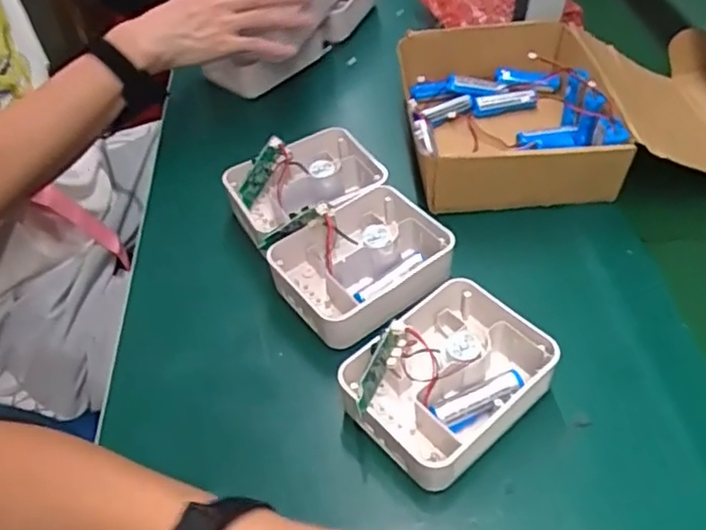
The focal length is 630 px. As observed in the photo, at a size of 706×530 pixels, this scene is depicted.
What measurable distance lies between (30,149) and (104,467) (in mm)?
365

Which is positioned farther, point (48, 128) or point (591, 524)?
point (48, 128)

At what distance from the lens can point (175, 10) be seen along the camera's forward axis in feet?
2.06

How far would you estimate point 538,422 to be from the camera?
43.5cm

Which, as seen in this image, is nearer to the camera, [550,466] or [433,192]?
[550,466]

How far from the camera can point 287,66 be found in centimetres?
69.4

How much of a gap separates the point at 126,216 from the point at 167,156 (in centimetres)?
14.7

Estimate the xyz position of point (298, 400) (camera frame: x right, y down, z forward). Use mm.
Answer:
(-40, 100, 468)

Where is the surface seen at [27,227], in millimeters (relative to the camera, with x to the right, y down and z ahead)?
(-390, -45, 762)

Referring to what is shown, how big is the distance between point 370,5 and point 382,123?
0.17 m

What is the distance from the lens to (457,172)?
0.54m

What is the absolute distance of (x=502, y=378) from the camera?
43.4 cm

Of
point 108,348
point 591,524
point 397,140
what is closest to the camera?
point 591,524

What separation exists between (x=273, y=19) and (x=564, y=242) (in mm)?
369

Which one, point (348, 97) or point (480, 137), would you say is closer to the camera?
point (480, 137)

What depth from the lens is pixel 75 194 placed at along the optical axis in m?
0.81

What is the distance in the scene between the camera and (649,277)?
1.765 feet

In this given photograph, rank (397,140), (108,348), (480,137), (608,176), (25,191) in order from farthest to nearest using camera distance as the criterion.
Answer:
(397,140), (108,348), (480,137), (25,191), (608,176)

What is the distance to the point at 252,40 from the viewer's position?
25.09 inches

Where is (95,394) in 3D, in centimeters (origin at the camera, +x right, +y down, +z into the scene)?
(-28.8, 14.5, 71.2)

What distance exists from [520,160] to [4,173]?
0.47 m

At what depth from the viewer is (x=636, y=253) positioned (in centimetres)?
55.1

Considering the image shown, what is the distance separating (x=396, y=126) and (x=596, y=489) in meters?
0.52
